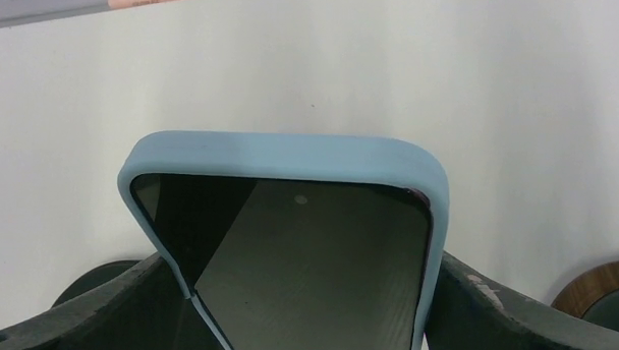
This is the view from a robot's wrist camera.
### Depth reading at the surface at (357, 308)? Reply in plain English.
Approximately 12.5 centimetres.

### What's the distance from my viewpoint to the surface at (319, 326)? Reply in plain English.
Approximately 13.9 centimetres.

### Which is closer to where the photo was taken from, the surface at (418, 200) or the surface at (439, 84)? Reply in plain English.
The surface at (418, 200).

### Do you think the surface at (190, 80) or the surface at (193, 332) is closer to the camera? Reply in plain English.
The surface at (193, 332) is in front.

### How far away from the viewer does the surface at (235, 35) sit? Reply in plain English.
I'd estimate 27.5 centimetres.

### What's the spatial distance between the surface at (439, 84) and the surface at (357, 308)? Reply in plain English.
It comes to 15.5 centimetres.

